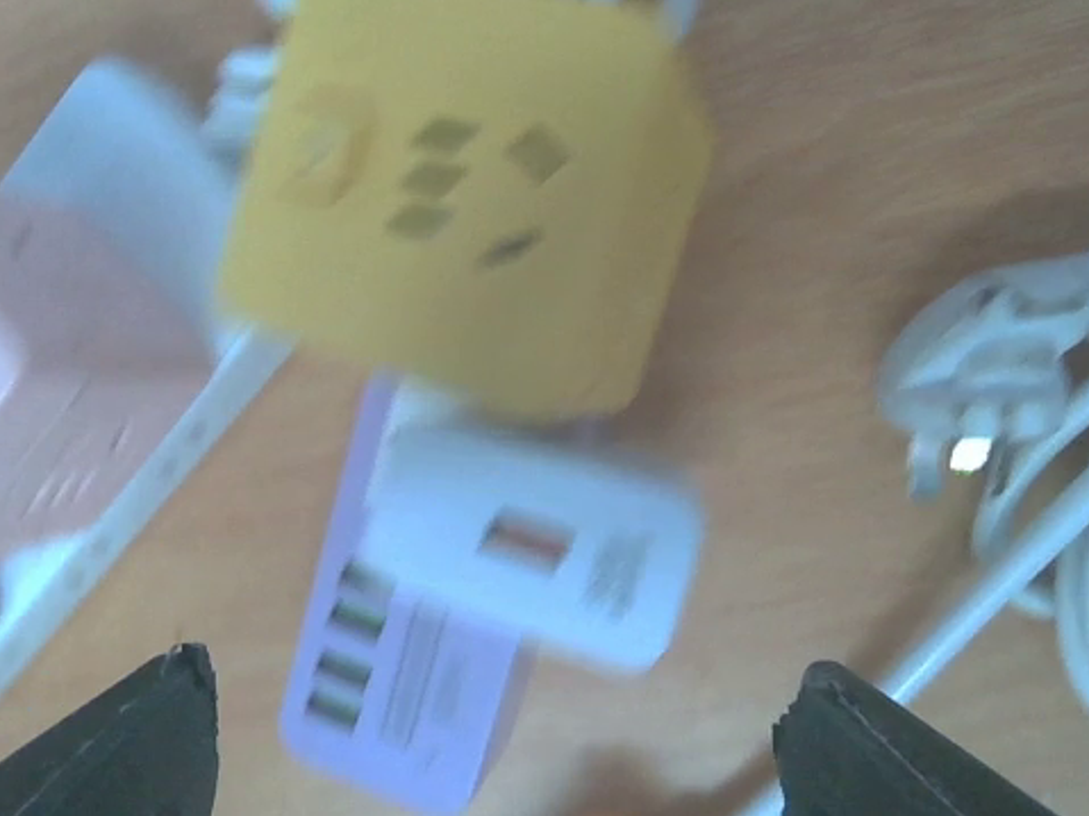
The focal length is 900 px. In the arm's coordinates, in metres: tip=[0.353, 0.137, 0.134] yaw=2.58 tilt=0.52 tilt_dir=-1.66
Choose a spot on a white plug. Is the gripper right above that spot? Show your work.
White plug: at (558, 544)
Spot straight below the gripper: (570, 617)
Error right in the image ≈ -0.002 m
Error up in the image ≈ 0.011 m
Image right, in the arm's axes = (cos(yaw), sin(yaw)) = (cos(2.58), sin(2.58)) = (-0.846, 0.533)
Image up, in the arm's axes = (-sin(yaw), cos(yaw)) = (-0.533, -0.846)
Move = error right × image right + error up × image up = -0.002 × (-0.846, 0.533) + 0.011 × (-0.533, -0.846) = (-0.004, -0.010) m
Goal = tip + move = (0.353, 0.137) + (-0.004, -0.010) = (0.349, 0.127) m
Length of the move = √((-0.004)² + (-0.010)²) = 0.011 m
Lined up (within 0.02 m)? 0.011 < 0.02, so yes
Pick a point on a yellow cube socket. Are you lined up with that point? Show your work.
Yellow cube socket: at (478, 169)
Spot straight below the gripper: (570, 617)
Error right in the image ≈ -0.012 m
Error up in the image ≈ 0.066 m
Image right, in the arm's axes = (cos(yaw), sin(yaw)) = (cos(2.58), sin(2.58)) = (-0.846, 0.533)
Image up, in the arm's axes = (-sin(yaw), cos(yaw)) = (-0.533, -0.846)
Move = error right × image right + error up × image up = -0.012 × (-0.846, 0.533) + 0.066 × (-0.533, -0.846) = (-0.025, -0.062) m
Goal = tip + move = (0.353, 0.137) + (-0.025, -0.062) = (0.328, 0.075) m
Length of the move = √((-0.025)² + (-0.062)²) = 0.067 m
Lined up (within 0.02 m)? 0.067 ≥ 0.02, so no
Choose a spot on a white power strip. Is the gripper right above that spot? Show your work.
White power strip: at (119, 153)
Spot straight below the gripper: (570, 617)
Error right in the image ≈ -0.118 m
Error up in the image ≈ 0.091 m
Image right, in the arm's axes = (cos(yaw), sin(yaw)) = (cos(2.58), sin(2.58)) = (-0.846, 0.533)
Image up, in the arm's axes = (-sin(yaw), cos(yaw)) = (-0.533, -0.846)
Move = error right × image right + error up × image up = -0.118 × (-0.846, 0.533) + 0.091 × (-0.533, -0.846) = (0.051, -0.140) m
Goal = tip + move = (0.353, 0.137) + (0.051, -0.140) = (0.404, -0.003) m
Length of the move = √(0.051² + (-0.140)²) = 0.149 m
Lined up (within 0.02 m)? 0.149 ≥ 0.02, so no
